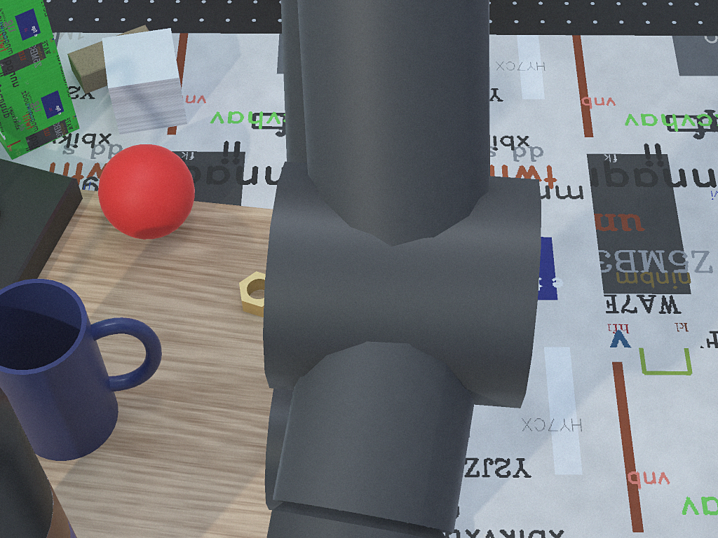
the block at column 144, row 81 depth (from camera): 90.1 centimetres
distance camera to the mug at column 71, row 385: 72.3 centimetres
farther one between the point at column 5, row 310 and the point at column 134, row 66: the point at column 134, row 66
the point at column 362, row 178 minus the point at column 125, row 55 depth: -58.0 centimetres
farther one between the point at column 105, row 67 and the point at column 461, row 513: the point at column 105, row 67
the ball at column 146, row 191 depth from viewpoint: 83.4 centimetres
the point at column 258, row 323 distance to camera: 84.4 centimetres
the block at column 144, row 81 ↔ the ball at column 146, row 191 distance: 10.9 centimetres
